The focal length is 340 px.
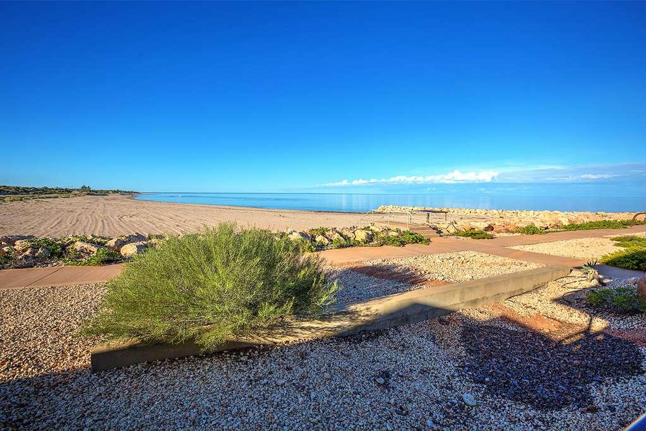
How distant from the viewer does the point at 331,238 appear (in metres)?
10.5

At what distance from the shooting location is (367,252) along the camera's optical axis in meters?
9.20

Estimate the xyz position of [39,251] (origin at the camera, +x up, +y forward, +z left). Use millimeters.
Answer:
(-782, 7383, 6215)

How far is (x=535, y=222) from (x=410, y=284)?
12.8 meters

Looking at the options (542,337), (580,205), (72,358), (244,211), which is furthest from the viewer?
(580,205)

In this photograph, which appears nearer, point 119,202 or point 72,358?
point 72,358

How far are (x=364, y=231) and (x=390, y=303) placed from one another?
684cm

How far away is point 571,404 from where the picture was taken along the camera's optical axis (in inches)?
114

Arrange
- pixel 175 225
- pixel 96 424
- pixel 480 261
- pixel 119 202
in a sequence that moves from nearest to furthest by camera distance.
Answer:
pixel 96 424, pixel 480 261, pixel 175 225, pixel 119 202

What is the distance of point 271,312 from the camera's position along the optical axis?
3393 millimetres

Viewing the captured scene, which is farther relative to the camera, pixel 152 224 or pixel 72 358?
pixel 152 224

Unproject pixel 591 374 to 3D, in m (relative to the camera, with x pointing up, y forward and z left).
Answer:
(-1.59, 3.37, -2.68)

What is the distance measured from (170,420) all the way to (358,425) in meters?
1.43

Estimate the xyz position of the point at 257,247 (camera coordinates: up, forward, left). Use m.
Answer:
(-0.36, 3.77, 0.73)

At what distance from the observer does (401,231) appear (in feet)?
38.5

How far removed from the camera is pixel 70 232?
12336mm

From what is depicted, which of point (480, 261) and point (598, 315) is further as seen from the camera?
point (480, 261)

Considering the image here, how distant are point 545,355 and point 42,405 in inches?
190

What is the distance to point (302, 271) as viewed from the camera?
12.2 feet

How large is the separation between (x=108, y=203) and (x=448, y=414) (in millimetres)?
42003

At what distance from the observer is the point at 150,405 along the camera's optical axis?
2715 mm

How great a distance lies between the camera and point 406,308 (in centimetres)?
441

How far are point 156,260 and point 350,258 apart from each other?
5457mm
